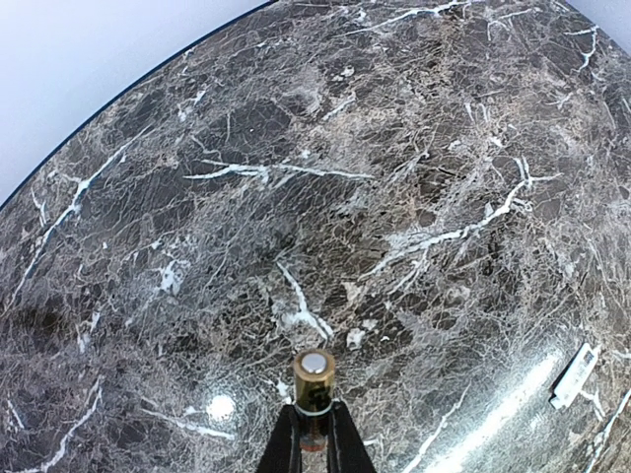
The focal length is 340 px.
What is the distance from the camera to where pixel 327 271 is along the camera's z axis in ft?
0.85

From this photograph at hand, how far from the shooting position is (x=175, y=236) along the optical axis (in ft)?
0.93

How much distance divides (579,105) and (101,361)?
0.57m

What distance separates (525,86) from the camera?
298 mm

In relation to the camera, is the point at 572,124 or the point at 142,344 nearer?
the point at 142,344

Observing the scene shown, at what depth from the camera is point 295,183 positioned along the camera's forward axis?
285 mm

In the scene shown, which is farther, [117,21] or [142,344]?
[117,21]

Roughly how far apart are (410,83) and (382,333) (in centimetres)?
24.3

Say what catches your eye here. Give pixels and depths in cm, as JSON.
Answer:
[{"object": "small battery", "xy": [315, 378], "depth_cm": 7.8}]

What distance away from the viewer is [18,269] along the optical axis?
29.2cm

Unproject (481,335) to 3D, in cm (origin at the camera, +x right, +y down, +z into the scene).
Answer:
(13.6, 7.6, 23.2)

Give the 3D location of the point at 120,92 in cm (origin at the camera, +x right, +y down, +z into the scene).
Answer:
(-24.2, -18.9, 36.5)

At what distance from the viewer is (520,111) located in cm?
28.9

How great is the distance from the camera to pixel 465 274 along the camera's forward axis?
24.8 cm

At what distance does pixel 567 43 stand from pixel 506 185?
293mm

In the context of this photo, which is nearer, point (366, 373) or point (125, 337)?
point (366, 373)

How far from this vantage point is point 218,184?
0.29 metres

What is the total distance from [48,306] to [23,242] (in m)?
0.10
